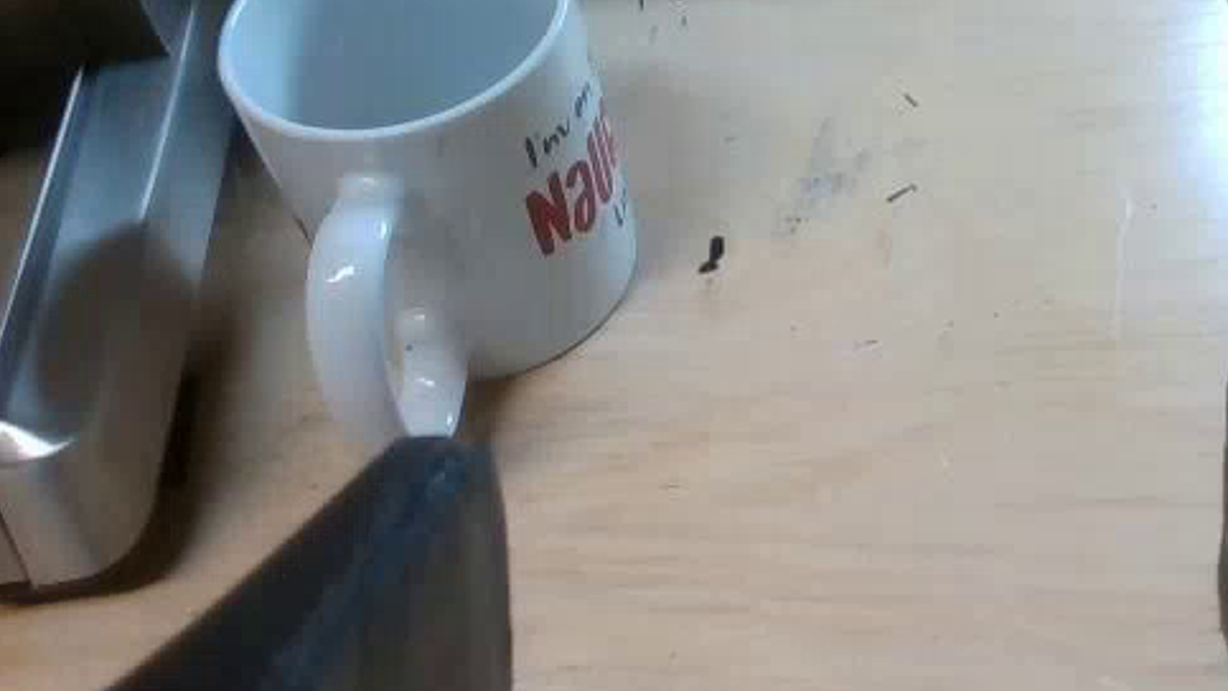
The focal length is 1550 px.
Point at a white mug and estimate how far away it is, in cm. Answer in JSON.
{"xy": [410, 80], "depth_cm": 41.4}
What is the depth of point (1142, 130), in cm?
44.3
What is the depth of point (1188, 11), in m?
0.47
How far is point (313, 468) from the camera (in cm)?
38.9
